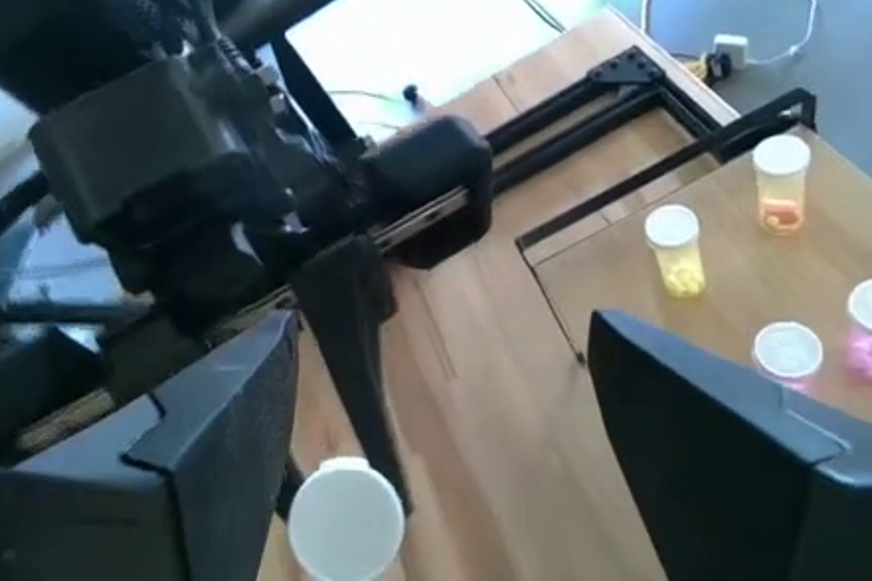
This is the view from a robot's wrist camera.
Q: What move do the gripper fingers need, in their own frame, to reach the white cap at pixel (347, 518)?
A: left 2.1 centimeters; down 5.9 centimeters; forward 1.8 centimeters
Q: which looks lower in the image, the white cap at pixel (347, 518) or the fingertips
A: the white cap at pixel (347, 518)
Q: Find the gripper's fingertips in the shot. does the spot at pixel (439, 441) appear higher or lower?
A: lower
